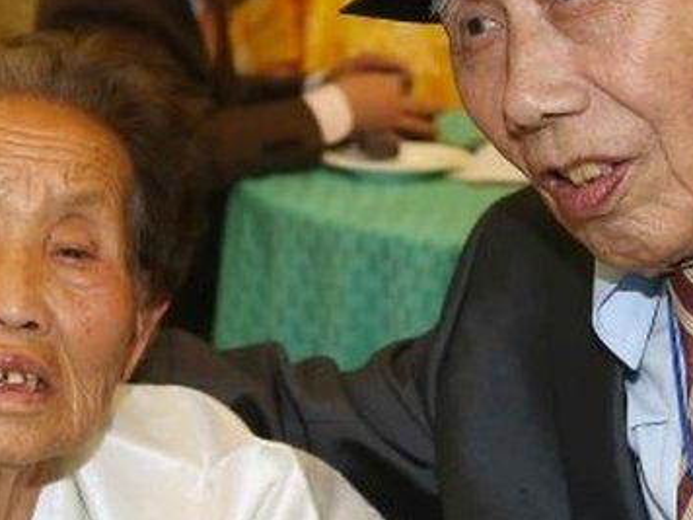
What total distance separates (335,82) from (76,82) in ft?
7.79

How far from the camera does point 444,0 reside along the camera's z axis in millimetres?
1816

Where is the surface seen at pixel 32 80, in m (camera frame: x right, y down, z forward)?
(-0.25, -0.14, 1.99)

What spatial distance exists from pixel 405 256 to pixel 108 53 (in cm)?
174

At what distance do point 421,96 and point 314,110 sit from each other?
637 millimetres

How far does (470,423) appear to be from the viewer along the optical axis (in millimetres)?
2072

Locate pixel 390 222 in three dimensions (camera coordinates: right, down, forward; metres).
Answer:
(0.07, -0.06, 3.84)

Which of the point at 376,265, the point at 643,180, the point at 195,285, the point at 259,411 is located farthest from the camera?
the point at 195,285

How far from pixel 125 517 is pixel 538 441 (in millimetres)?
346

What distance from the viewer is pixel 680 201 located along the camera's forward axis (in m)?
1.77

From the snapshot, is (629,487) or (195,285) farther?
(195,285)

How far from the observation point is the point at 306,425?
7.45 feet

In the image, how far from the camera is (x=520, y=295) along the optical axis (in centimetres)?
210

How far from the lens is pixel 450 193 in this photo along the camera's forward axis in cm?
403

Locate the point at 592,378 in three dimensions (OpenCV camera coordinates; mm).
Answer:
(196, 94, 1990)

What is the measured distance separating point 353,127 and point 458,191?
34 centimetres

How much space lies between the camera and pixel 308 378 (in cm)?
231

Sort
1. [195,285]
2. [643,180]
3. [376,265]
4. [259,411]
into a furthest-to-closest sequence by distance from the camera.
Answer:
1. [195,285]
2. [376,265]
3. [259,411]
4. [643,180]

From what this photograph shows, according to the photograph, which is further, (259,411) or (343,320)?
(343,320)

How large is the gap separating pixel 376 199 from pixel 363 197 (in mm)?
27

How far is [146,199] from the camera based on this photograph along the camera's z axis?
79.1 inches

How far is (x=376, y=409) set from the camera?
2246 mm

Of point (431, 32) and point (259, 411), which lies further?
point (431, 32)
